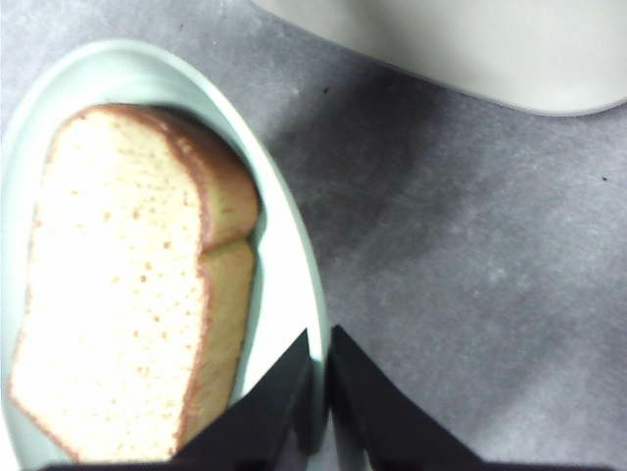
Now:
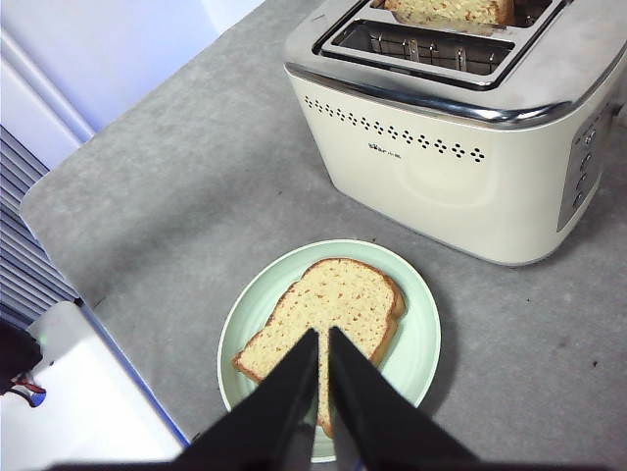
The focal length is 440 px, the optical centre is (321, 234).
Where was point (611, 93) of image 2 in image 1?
out of view
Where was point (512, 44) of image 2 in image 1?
out of view
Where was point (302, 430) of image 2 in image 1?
on the gripper
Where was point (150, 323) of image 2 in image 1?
hidden
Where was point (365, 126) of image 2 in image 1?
out of view
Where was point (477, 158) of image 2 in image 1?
out of view
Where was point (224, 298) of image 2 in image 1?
hidden
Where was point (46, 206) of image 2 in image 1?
out of view
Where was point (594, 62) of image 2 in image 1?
out of view
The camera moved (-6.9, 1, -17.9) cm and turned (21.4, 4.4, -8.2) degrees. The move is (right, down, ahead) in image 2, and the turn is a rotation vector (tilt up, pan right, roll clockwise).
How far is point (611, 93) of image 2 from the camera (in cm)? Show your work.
Same point in image 1: out of view, so can't triangulate
Depth: about 28.7 cm
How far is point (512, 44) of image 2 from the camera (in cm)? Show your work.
Same point in image 1: out of view, so can't triangulate
Depth: about 29.6 cm
